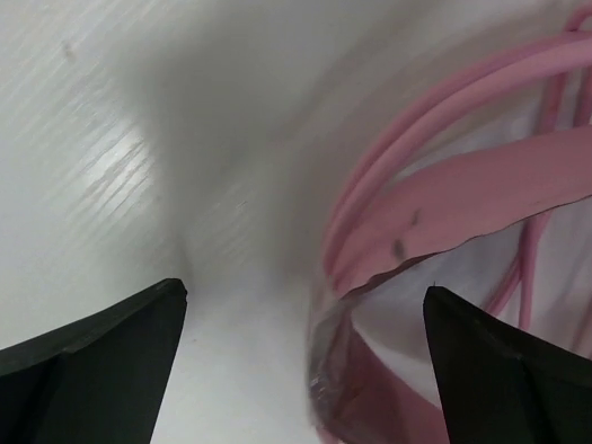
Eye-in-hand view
Estimate depth: the point at <232, 132>.
approx. 13.5 cm
Estimate depth: the point at <526, 434>.
approx. 7.2 cm
Estimate depth: the point at <135, 348>.
approx. 11.5 cm
Estimate depth: the point at <580, 223>.
approx. 15.3 cm
Estimate depth: the point at <134, 17>.
approx. 12.1 cm
Estimate depth: the point at <53, 268>.
approx. 15.3 cm
Distance from the point at <134, 17> to the point at <526, 434>?
approx. 13.2 cm
